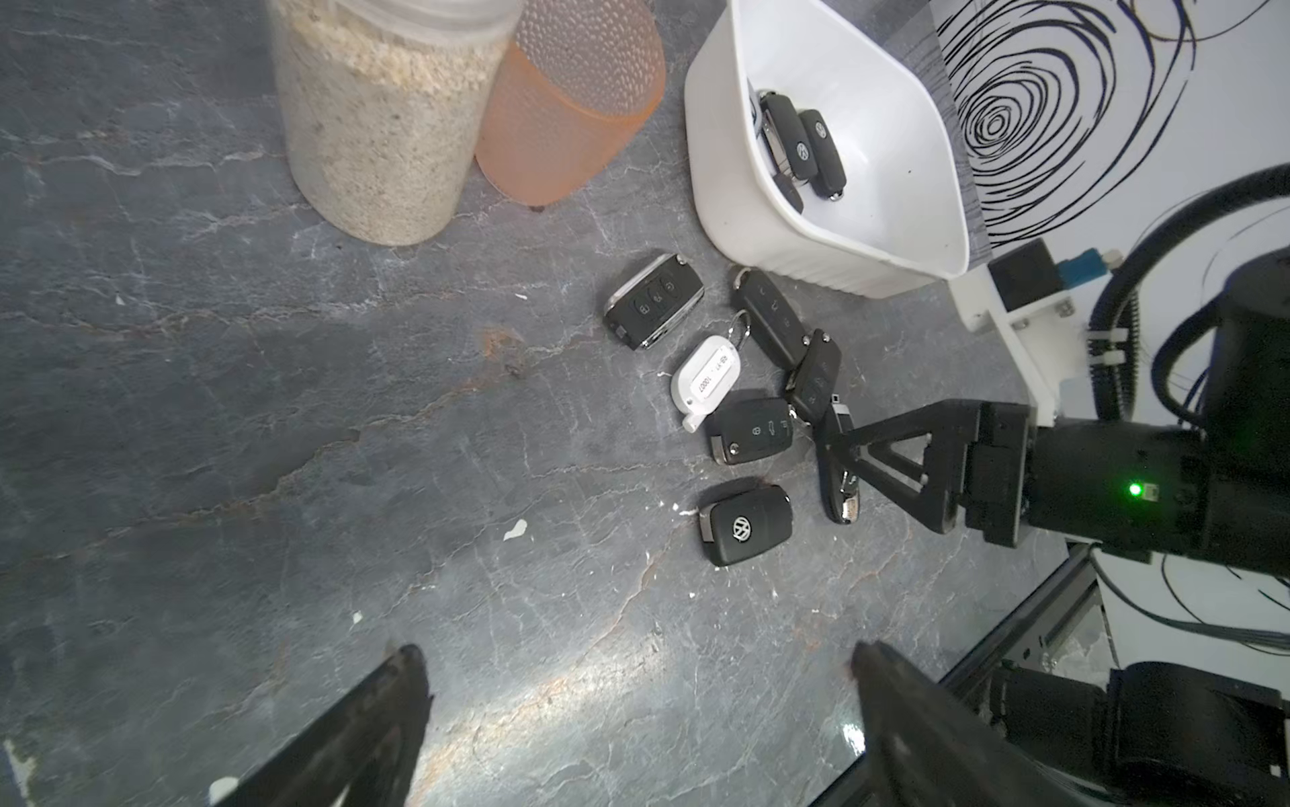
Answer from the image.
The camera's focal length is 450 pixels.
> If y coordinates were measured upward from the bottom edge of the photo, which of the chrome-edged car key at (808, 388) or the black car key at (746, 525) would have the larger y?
The chrome-edged car key.
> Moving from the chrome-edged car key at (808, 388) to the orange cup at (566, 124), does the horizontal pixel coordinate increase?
No.
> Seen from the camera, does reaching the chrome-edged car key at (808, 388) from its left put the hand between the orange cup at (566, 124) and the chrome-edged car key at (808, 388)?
Yes.
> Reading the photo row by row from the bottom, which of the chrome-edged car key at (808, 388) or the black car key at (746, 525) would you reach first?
The black car key.
